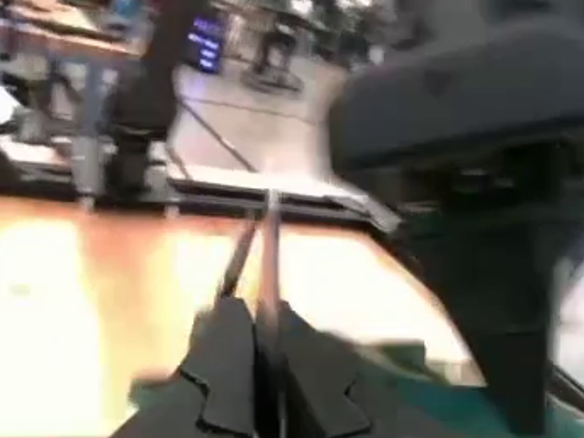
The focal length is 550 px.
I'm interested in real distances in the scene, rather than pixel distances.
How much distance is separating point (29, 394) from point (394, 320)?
388 millimetres

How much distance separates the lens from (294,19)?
5.838 m

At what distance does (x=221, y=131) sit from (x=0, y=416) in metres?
4.221

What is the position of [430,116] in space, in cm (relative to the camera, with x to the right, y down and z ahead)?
(3.3, -2.5, 14.2)

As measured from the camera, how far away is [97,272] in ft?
1.647

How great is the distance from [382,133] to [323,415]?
0.093 metres

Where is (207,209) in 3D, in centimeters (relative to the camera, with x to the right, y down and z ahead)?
(-11.0, -1.2, 71.3)

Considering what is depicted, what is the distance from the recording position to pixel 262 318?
0.095 m

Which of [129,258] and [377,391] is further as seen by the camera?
[129,258]

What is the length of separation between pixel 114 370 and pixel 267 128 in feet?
15.206

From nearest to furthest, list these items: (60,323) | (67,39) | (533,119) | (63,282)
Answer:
(533,119) → (60,323) → (63,282) → (67,39)

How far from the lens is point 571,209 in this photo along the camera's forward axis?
0.187 m

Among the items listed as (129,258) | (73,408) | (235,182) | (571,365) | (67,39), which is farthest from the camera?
(571,365)

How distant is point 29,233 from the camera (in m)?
0.526

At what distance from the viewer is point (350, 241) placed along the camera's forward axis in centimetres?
78.3

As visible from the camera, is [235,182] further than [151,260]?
Yes

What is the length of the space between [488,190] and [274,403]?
0.126 m

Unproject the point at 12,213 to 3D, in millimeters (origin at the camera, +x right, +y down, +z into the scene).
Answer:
(-296, -7, 550)

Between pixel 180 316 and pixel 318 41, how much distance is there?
19.030 ft

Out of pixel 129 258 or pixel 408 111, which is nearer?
pixel 408 111

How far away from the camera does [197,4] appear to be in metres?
0.535

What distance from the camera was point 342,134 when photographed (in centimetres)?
14.9

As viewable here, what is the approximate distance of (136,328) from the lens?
1.464 feet
